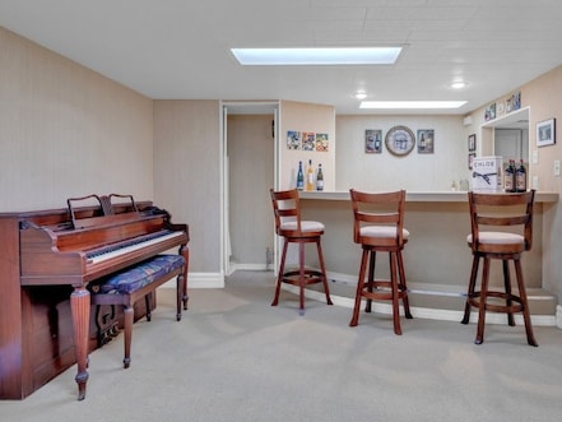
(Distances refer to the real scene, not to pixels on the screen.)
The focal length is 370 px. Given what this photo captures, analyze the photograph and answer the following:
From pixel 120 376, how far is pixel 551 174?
3.62 m

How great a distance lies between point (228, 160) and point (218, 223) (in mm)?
1154

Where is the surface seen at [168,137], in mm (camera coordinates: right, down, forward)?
(-1287, -877, 4456)

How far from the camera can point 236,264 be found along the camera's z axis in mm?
5356

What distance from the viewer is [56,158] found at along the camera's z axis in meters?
2.98

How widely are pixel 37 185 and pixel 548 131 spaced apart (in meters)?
4.08

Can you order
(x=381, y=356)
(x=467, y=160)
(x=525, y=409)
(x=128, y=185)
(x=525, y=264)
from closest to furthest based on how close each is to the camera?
1. (x=525, y=409)
2. (x=381, y=356)
3. (x=525, y=264)
4. (x=128, y=185)
5. (x=467, y=160)

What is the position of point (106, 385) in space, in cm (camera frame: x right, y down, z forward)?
(-100, 101, 237)

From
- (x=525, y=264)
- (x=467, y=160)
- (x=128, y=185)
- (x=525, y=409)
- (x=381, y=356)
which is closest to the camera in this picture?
(x=525, y=409)

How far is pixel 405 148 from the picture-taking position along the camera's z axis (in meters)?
5.35

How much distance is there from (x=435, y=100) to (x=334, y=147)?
55.2 inches

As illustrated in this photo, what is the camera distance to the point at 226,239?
469cm

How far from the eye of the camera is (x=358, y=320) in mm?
3129

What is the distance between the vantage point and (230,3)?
2013 mm

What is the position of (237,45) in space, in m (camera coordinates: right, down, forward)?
(-0.30, -1.20, 2.64)

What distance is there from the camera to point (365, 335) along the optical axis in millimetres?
2825

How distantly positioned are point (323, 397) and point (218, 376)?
0.67m

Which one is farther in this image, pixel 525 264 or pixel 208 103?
pixel 208 103

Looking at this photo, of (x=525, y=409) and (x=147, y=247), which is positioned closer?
(x=525, y=409)

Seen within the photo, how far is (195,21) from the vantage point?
2269 mm

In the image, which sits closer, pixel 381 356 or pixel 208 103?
pixel 381 356

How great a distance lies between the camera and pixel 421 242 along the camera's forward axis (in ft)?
10.7

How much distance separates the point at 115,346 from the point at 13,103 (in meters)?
1.80
